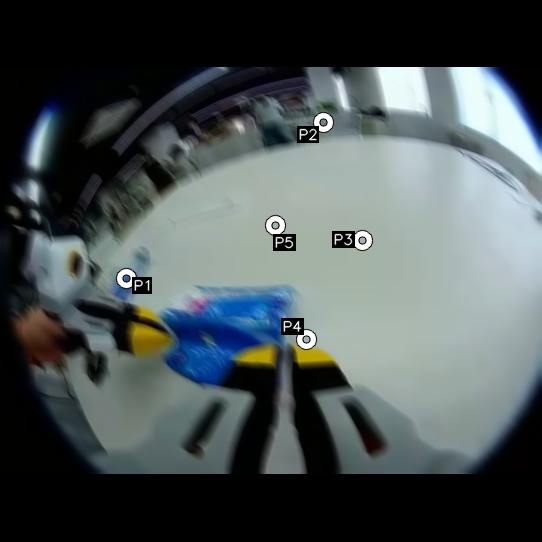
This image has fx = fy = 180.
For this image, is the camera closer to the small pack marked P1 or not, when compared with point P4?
no
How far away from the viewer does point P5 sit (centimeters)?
26.8 cm
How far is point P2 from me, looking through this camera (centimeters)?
203.3 cm
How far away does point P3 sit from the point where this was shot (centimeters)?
19.9 cm
